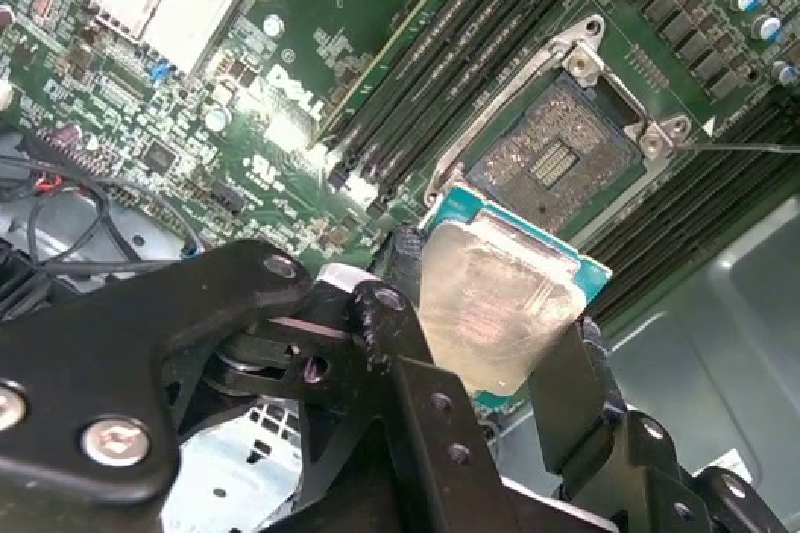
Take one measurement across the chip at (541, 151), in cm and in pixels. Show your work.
Physical size ≈ 4.8 cm
Edges: (515, 125), (590, 200)
Apparent size = √((590 − 515)² + (200 − 125)²) = 106 px
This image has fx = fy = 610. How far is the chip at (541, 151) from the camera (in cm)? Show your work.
Distance from the camera = focal length × physical size ÷ apparent size = 610 × 4.8 ÷ 106 = 27.6 cm
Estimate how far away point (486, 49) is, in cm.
23.5
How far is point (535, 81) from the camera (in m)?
0.24
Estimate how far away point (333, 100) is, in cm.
24.9
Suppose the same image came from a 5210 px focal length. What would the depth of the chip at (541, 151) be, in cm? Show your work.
Distance from the camera = focal length × physical size ÷ apparent size = 5210 × 4.8 ÷ 106 = 235.9 cm
